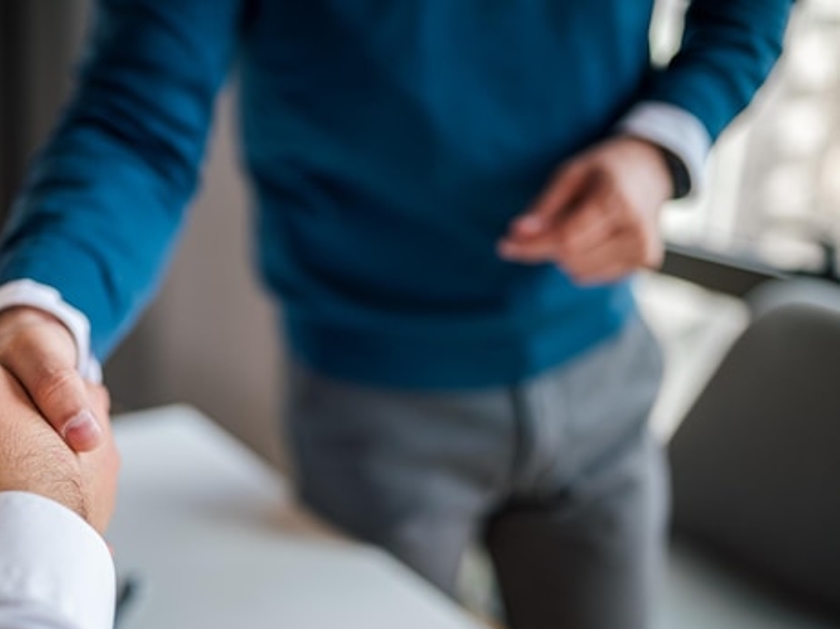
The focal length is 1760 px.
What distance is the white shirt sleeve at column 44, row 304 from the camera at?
1.10 metres
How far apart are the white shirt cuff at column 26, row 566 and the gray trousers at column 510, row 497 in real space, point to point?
0.88 metres
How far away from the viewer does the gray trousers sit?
1.64 metres
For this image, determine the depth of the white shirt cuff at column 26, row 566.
0.84 metres
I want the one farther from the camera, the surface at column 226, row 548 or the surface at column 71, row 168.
the surface at column 226, row 548
